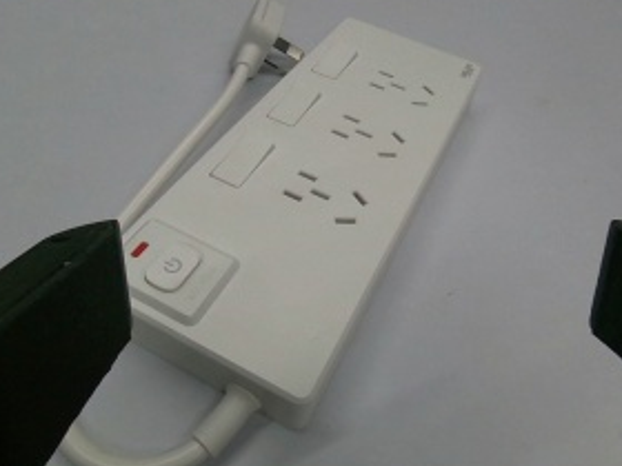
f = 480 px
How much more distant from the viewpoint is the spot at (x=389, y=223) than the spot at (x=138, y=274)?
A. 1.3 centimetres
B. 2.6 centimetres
B
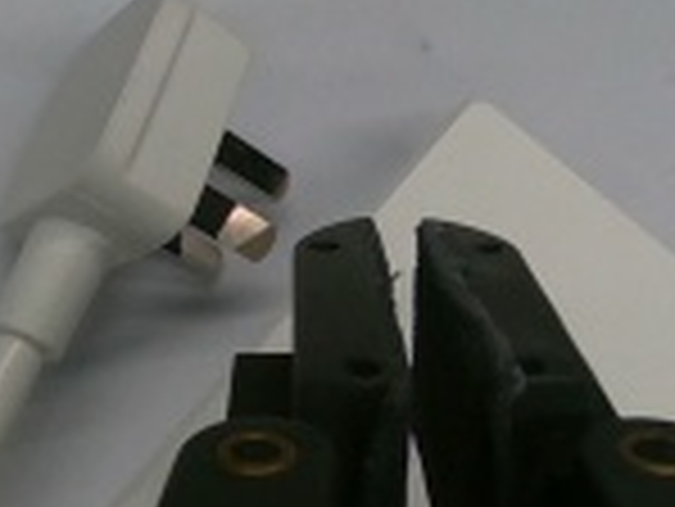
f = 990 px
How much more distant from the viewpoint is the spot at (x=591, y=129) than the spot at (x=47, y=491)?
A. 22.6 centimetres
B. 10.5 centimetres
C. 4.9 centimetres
C
